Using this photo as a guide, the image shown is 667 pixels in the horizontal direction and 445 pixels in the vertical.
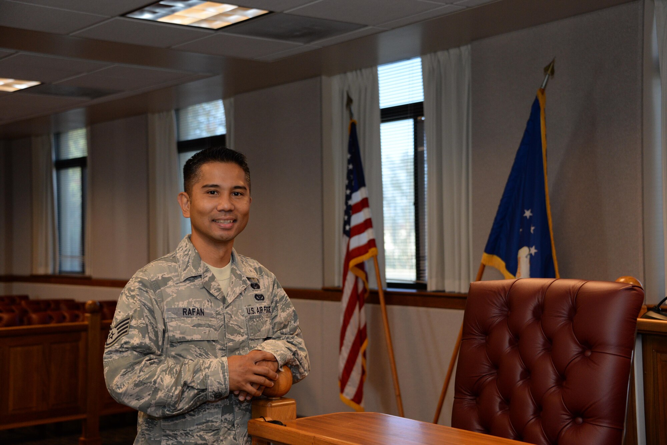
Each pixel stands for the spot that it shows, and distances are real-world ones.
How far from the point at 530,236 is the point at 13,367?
12.8 ft

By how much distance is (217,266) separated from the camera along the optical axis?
6.98 ft

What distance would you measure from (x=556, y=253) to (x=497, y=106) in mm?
1170

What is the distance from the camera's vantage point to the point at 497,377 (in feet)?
7.65

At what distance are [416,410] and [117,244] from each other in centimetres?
482

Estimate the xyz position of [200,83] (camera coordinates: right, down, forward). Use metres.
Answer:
(-1.22, -1.27, 6.46)

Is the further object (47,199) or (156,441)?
(47,199)

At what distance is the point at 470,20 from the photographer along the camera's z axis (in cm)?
457

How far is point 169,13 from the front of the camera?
4.27m

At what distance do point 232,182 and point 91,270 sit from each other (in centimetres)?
763

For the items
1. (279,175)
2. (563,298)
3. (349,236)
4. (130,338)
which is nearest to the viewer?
(130,338)

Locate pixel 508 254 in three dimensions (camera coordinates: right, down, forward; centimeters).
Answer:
(110, 20, 441)

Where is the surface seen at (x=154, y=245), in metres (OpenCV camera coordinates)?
(-2.08, 0.26, 8.20)

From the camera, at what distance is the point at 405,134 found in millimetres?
5910

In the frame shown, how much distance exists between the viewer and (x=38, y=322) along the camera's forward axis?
5840 millimetres

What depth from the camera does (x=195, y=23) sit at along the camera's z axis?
4.50 metres

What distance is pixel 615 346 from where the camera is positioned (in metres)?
2.05

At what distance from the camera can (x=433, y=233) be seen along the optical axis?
5.50 meters

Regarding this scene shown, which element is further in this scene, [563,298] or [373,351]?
[373,351]

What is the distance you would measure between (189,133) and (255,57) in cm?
275

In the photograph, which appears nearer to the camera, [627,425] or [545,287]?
[545,287]

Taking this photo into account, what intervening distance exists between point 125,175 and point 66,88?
7.34 ft

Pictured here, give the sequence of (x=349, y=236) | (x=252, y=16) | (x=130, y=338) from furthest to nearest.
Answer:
(x=349, y=236) > (x=252, y=16) > (x=130, y=338)
